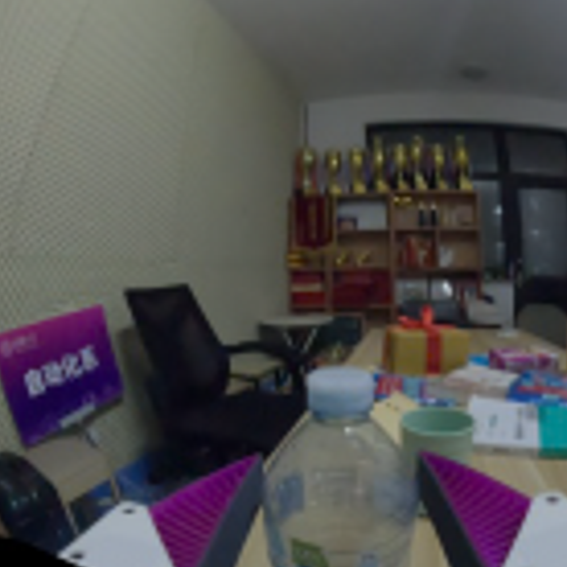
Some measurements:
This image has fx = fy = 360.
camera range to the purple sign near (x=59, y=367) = 120 cm
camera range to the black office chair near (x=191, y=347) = 162 cm
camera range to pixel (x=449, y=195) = 305 cm
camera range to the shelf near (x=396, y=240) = 321 cm
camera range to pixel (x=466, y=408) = 57 cm
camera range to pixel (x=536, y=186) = 290 cm
